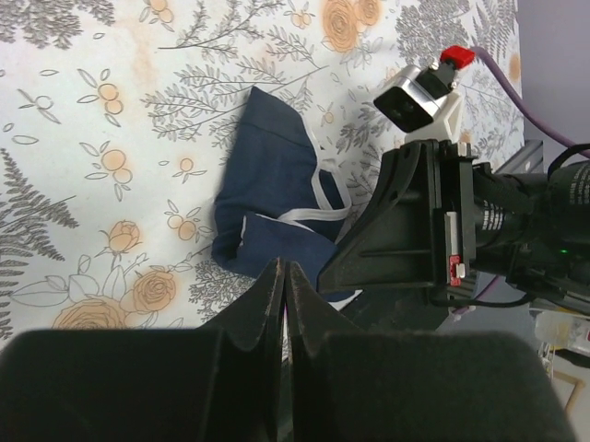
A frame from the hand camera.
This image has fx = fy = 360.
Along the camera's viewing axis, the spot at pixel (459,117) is 0.257 metres out.
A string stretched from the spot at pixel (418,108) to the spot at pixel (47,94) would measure 0.233 metres.
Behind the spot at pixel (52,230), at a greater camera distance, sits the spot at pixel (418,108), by 0.077 metres.
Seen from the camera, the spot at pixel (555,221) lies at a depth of 0.242 metres.
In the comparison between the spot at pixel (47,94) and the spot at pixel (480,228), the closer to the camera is the spot at pixel (47,94).
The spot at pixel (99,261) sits 0.203 metres from the camera.
